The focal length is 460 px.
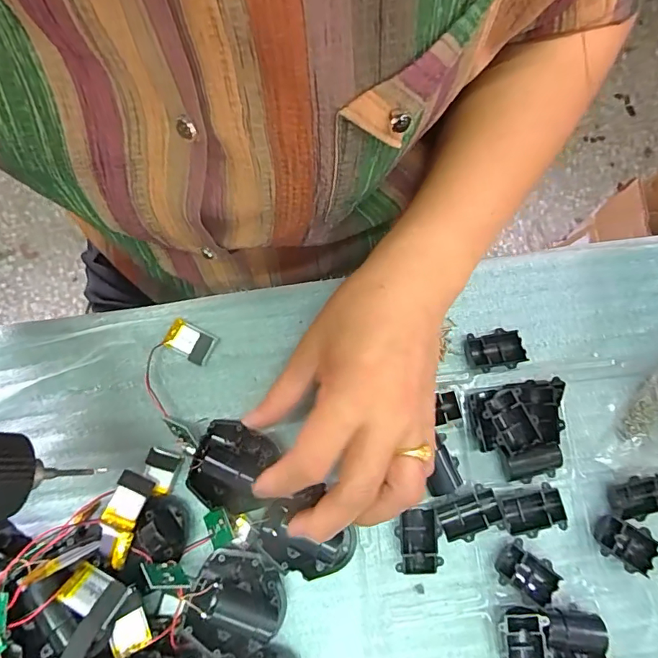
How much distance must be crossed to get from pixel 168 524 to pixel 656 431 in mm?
321

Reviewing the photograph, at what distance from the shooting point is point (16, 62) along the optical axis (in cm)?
18.0

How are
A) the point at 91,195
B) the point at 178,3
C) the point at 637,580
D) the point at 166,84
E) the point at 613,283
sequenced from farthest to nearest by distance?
1. the point at 613,283
2. the point at 637,580
3. the point at 91,195
4. the point at 166,84
5. the point at 178,3

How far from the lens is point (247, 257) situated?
331 mm

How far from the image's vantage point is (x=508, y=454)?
29.2 centimetres

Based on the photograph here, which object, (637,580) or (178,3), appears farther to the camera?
(637,580)

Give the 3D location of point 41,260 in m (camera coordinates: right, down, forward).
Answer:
(-0.667, -0.159, 1.075)

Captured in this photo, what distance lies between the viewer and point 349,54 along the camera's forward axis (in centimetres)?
18.2

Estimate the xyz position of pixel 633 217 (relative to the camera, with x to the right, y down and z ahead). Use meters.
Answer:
(0.413, -0.152, 0.630)

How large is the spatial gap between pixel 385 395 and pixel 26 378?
9.77 inches

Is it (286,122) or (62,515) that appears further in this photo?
(62,515)

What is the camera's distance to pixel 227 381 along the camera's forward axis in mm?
317

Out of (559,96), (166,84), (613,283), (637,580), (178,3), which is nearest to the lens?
(178,3)

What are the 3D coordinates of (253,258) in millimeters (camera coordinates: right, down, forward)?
(-55, -50, 333)

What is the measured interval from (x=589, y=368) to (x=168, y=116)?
303mm

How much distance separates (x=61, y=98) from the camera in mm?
191

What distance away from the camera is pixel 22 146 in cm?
20.3

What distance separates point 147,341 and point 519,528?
0.272m

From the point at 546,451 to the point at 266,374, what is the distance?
189mm

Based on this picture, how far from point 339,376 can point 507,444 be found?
0.451 feet

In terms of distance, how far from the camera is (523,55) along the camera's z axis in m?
0.265

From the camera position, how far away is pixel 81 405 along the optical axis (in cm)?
31.0
